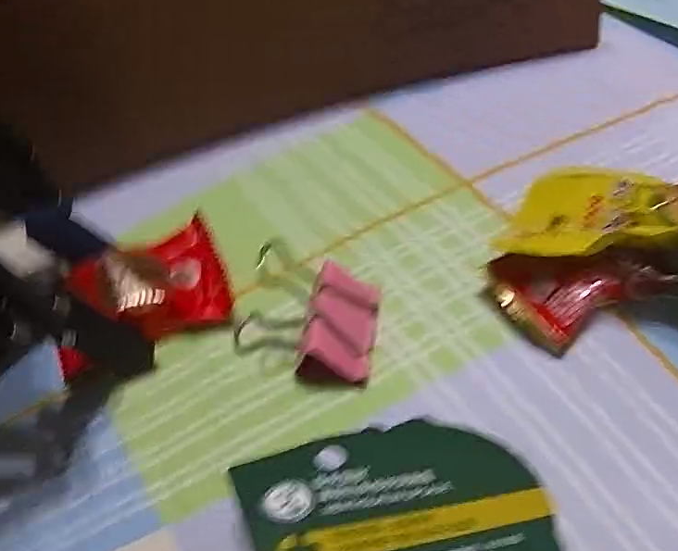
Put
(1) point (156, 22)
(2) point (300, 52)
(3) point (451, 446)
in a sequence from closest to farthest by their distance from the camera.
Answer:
(3) point (451, 446)
(1) point (156, 22)
(2) point (300, 52)

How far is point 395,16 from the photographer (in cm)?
31.5

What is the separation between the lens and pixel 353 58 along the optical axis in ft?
1.072

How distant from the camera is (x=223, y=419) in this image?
23.2 centimetres

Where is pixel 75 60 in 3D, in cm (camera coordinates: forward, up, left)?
(28.5, 10.1, 11.5)

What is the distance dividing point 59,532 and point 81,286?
0.097 metres

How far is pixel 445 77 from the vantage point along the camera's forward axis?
347 mm

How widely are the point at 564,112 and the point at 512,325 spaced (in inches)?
5.19

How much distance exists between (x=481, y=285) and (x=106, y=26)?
193 mm

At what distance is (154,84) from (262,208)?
8.1 centimetres

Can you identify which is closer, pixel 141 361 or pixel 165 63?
pixel 141 361

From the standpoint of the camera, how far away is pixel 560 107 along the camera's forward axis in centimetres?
31.7

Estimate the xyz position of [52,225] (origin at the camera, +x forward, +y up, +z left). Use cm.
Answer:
(25.0, 2.3, 10.9)

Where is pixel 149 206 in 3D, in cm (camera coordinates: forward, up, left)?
(31.8, 3.5, 8.8)

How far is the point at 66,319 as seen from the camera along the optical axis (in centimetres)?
21.6

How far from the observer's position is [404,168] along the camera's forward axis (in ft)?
0.994

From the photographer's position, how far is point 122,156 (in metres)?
0.329

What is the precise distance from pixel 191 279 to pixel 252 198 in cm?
5.9

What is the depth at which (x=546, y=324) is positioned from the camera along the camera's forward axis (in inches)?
8.88

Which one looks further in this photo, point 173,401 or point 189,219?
point 189,219

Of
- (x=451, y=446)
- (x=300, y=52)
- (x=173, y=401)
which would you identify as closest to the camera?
(x=451, y=446)

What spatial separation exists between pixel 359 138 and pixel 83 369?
162 millimetres

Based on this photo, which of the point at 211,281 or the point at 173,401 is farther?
the point at 211,281
